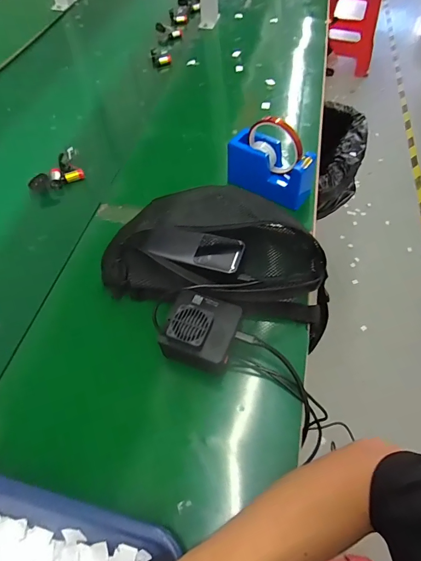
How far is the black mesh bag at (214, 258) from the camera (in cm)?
46.9
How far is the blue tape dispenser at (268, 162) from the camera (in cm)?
54.2
